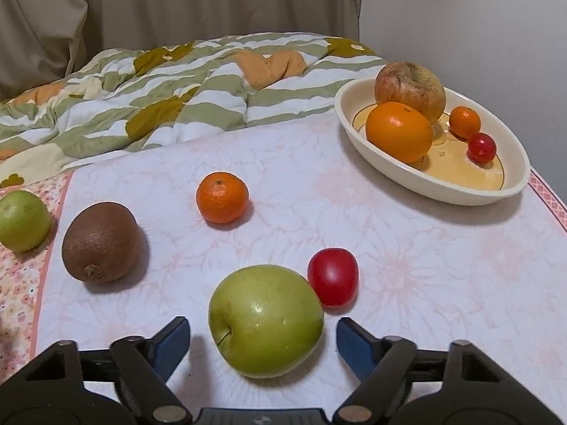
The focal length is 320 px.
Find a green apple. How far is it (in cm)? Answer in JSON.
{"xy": [267, 318], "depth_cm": 12.5}
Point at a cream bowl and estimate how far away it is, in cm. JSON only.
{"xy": [354, 97], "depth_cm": 28.3}
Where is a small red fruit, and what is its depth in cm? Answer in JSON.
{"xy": [481, 152], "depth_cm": 23.5}
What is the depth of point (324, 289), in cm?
16.9
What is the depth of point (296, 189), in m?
0.240
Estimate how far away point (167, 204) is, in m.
0.239
